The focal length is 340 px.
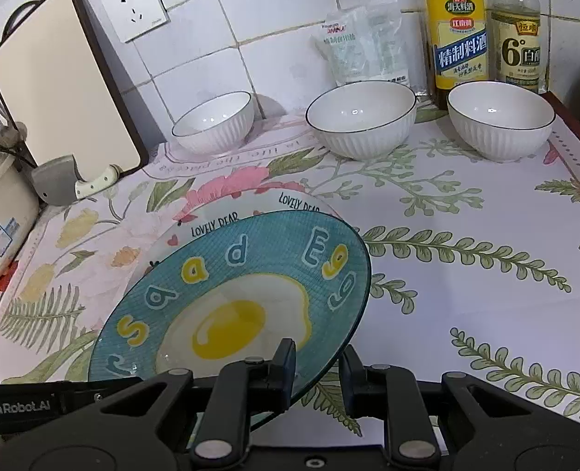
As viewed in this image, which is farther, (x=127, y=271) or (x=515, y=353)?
(x=127, y=271)

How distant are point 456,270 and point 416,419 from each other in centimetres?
21.1

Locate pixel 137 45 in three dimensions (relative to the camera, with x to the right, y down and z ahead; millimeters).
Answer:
(-241, -303, 442)

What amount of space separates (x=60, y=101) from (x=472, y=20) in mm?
633

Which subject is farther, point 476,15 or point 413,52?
point 413,52

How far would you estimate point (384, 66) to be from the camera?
0.40 metres

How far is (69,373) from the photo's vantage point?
295 millimetres

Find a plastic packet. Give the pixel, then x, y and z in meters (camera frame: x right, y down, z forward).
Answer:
(363, 42), at (0.090, -0.253, 0.388)

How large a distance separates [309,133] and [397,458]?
1.439 ft

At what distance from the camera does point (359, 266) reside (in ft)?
0.55

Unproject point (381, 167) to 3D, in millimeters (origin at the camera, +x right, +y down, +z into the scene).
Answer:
(98, -75, 358)

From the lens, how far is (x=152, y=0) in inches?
15.04

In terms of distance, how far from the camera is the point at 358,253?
0.568 feet

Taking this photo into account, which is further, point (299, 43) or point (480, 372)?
point (299, 43)

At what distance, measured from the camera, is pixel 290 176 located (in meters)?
0.39

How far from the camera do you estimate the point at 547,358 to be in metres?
0.17

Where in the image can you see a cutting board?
(60,86)

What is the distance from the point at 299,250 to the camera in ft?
0.68

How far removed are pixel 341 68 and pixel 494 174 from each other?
0.766 ft
